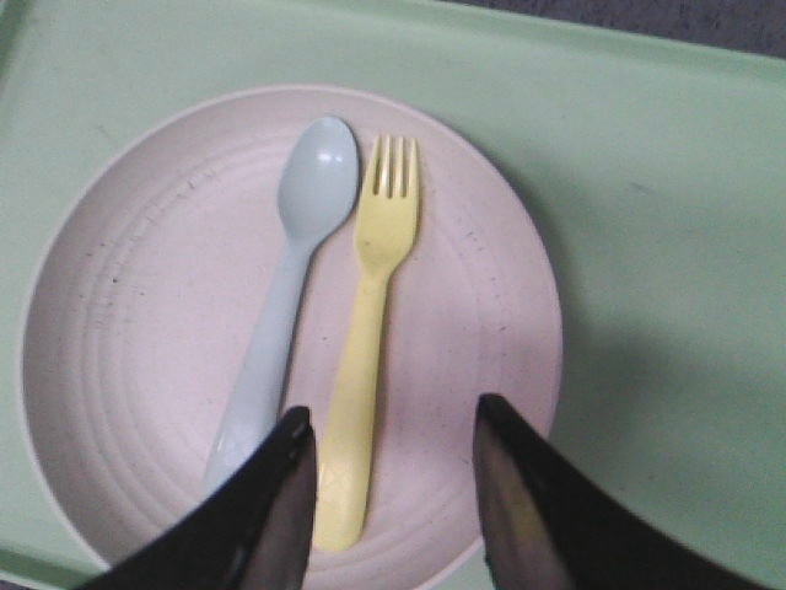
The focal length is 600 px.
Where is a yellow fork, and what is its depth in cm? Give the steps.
Position in the image: (386, 224)
Endpoints: (333, 550), (399, 138)
Size in the image = sqrt((399 - 333)^2 + (550 - 138)^2) = 417 px
True size ≈ 16.1 cm
Distance from the camera = focal length * true size / size in the image = 600 * 16.1 / 417 = 23.2 cm
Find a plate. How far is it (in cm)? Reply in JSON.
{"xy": [154, 279], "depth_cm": 25.3}
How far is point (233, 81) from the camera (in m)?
0.270
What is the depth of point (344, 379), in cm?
23.6
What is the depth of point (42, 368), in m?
0.223
